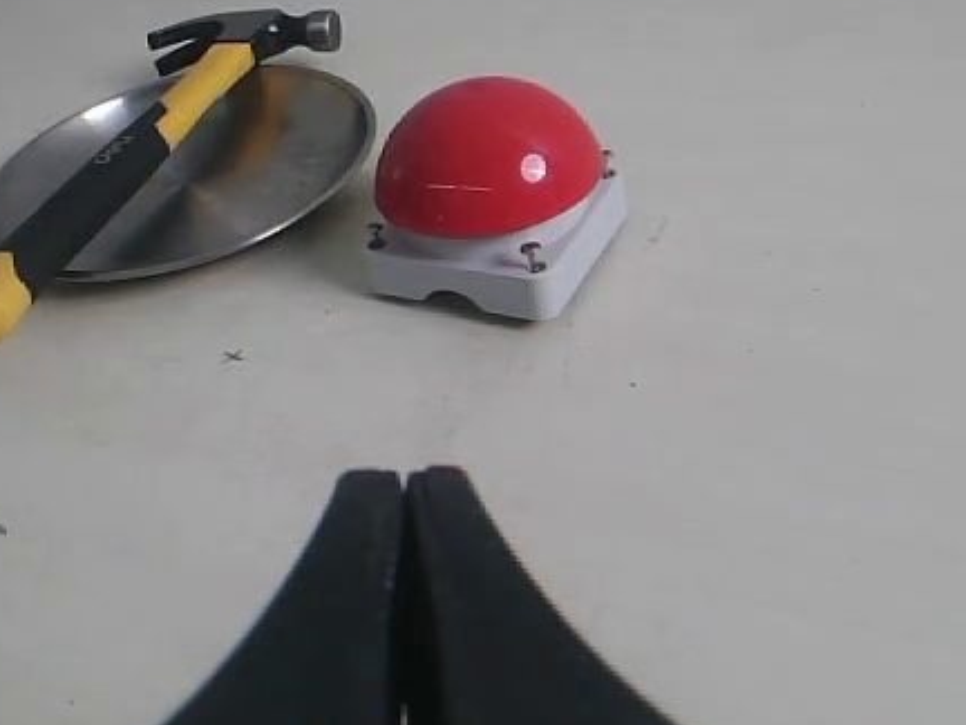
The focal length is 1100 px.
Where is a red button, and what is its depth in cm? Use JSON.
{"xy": [488, 157], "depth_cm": 41.4}
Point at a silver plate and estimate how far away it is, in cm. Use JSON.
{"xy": [278, 146], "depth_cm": 58.5}
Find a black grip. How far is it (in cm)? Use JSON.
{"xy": [106, 184], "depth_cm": 50.6}
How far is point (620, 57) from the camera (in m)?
0.603
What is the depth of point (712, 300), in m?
0.420
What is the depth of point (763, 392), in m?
0.375
